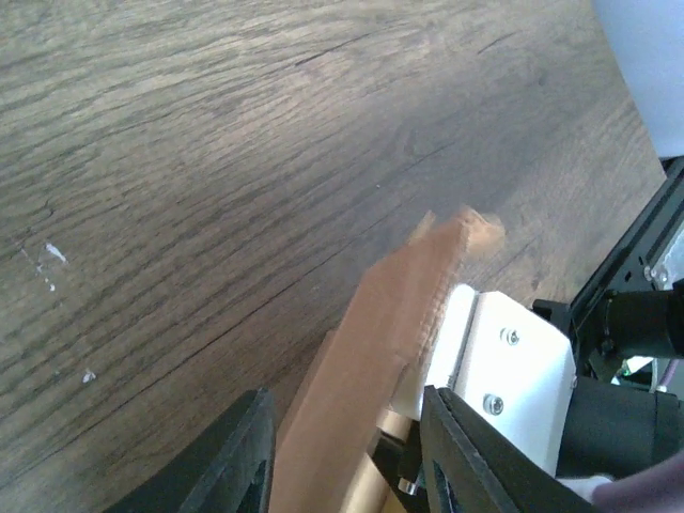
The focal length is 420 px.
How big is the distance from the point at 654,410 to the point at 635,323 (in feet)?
0.904

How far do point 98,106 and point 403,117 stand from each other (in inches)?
8.27

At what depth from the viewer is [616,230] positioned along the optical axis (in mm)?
462

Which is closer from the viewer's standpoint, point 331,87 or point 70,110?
point 70,110

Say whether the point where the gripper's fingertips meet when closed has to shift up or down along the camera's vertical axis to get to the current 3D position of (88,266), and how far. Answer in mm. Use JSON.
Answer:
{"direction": "up", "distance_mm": 31}

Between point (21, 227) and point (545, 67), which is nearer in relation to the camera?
point (21, 227)

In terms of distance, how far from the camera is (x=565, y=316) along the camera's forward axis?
171 millimetres

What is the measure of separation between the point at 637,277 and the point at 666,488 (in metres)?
0.397

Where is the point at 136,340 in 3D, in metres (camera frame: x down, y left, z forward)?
(0.042, 0.111, 0.219)

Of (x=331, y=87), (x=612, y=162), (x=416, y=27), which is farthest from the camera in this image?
(x=612, y=162)

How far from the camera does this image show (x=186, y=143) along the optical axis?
0.245 meters

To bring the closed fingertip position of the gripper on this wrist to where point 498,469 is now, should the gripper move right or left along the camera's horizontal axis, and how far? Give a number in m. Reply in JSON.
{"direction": "right", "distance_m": 0.021}

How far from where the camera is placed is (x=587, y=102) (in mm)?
466

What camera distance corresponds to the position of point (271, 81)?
27.8cm

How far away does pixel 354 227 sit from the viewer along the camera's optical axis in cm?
29.5

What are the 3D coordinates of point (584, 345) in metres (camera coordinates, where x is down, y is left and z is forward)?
(0.080, -0.222, 0.389)

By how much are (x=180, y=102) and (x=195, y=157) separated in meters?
0.034

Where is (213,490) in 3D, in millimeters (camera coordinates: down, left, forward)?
(33, 19, 59)

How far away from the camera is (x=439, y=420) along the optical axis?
0.081m

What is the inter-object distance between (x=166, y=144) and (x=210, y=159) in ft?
0.083

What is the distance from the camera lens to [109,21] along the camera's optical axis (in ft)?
0.764

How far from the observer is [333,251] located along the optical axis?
28.5 centimetres

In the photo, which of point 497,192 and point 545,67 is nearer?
point 497,192

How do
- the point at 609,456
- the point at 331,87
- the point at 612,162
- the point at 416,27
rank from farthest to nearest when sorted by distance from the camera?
the point at 612,162, the point at 416,27, the point at 331,87, the point at 609,456

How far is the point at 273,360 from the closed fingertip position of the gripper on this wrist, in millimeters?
167

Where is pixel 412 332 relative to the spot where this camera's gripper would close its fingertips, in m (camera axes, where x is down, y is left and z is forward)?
(-0.013, -0.019, 0.031)

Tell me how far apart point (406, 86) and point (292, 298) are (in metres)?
0.197
